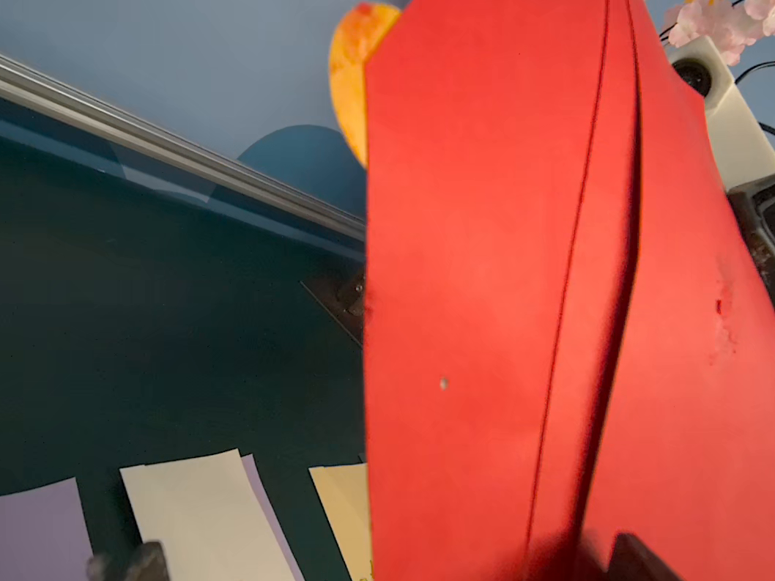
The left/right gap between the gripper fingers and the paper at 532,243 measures 2.7 cm right.
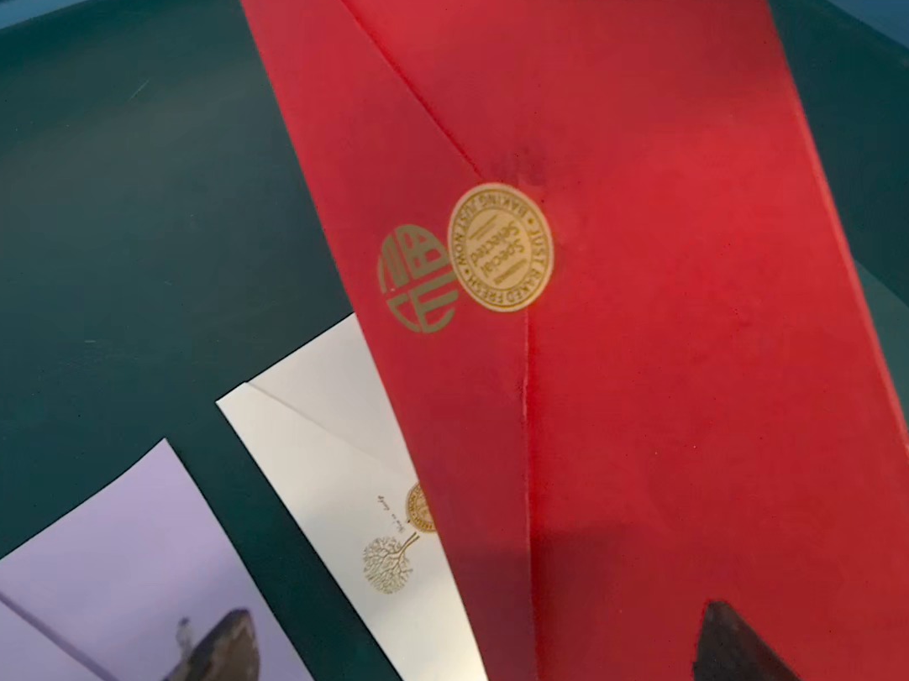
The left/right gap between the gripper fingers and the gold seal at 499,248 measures 0.5 cm right.
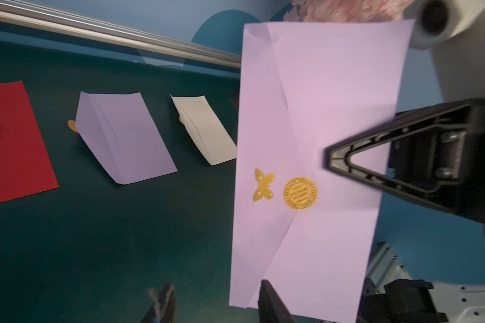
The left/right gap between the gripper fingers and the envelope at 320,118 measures 7.3 cm right.
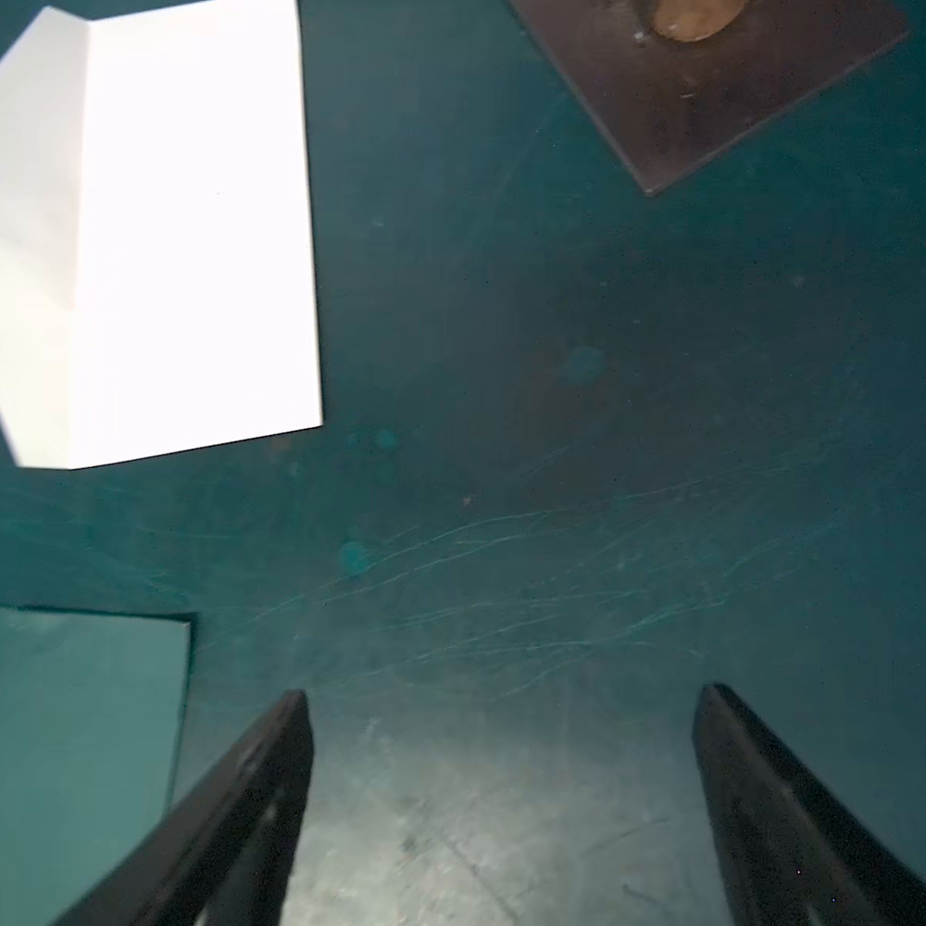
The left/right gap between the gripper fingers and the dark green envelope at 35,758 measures 17.9 cm left.
